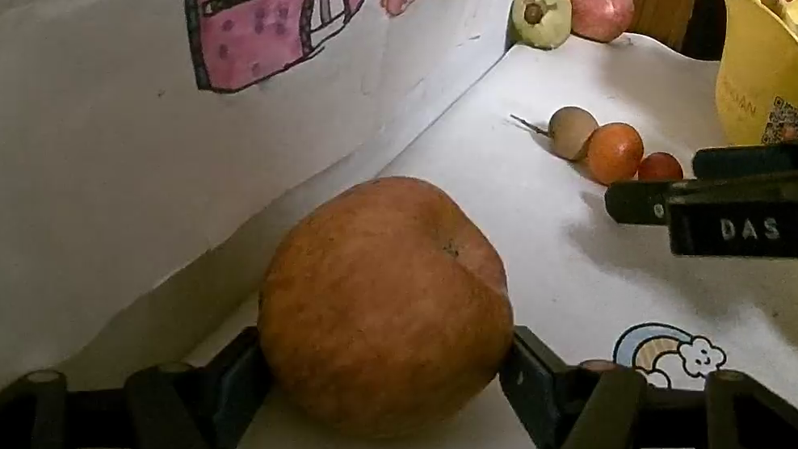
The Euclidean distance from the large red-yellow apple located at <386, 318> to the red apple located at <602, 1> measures 42.9 cm.
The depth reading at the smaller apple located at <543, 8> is 41.6 cm.
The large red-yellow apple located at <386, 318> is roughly 5.8 cm across.
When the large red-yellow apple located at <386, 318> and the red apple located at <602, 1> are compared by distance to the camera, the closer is the large red-yellow apple.
